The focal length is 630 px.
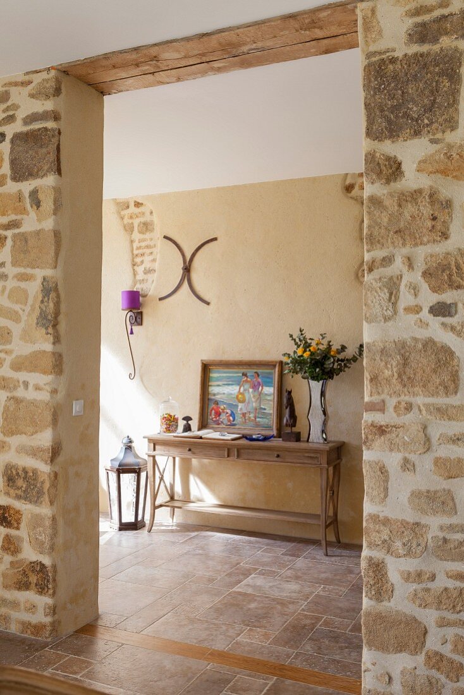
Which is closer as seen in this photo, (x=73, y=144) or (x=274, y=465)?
(x=73, y=144)

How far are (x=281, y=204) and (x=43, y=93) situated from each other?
2462mm

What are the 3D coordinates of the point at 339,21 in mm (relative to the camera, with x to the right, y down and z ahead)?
(457, -1383, 2654)

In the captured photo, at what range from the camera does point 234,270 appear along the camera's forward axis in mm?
5375

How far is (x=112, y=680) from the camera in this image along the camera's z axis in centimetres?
272

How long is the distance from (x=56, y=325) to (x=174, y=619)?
1708 mm

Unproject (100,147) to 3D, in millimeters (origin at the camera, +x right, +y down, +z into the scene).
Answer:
(-731, -1110, 3477)

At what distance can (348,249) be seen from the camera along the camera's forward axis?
196 inches

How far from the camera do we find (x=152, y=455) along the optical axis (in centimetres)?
516

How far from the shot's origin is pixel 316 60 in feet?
10.1

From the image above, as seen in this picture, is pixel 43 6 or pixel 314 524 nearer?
pixel 43 6

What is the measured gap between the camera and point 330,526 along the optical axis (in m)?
4.98

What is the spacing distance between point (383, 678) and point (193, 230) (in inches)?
159

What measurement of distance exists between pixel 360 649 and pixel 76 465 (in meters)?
1.69

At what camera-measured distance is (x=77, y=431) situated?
3275mm

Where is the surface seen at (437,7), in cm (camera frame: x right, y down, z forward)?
(76, -126, 232)

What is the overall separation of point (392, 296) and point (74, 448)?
1827 millimetres

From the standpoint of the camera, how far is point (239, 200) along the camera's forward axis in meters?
5.38

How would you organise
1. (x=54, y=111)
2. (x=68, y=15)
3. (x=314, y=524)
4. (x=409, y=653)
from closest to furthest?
(x=409, y=653)
(x=68, y=15)
(x=54, y=111)
(x=314, y=524)

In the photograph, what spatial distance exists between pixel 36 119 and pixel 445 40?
2.00 m

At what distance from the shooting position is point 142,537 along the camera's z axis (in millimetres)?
5008

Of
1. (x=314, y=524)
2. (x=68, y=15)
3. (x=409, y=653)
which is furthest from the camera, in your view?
(x=314, y=524)

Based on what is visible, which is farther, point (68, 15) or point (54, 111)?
point (54, 111)
